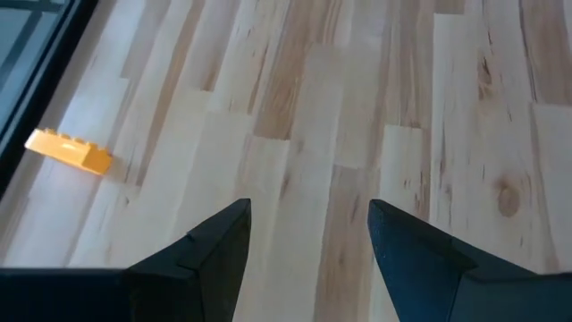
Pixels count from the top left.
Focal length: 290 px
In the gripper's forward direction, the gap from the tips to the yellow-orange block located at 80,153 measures 6 in.
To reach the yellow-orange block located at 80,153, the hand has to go left.
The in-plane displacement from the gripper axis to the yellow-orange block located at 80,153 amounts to 8 in to the left and 1 in down.
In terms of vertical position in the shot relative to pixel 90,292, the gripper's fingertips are further up.
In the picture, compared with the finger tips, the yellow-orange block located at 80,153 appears higher.
